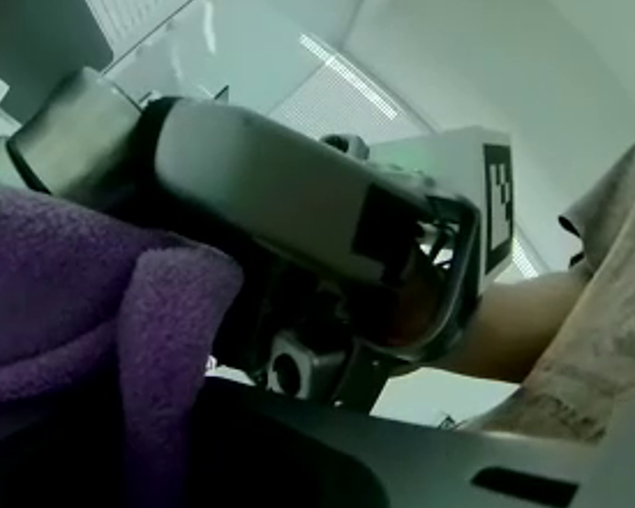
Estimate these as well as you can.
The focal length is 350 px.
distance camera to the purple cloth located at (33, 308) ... 7.0 cm
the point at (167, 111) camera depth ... 6.1 cm
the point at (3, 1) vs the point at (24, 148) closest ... The point at (24, 148)
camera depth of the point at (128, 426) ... 7.7 cm
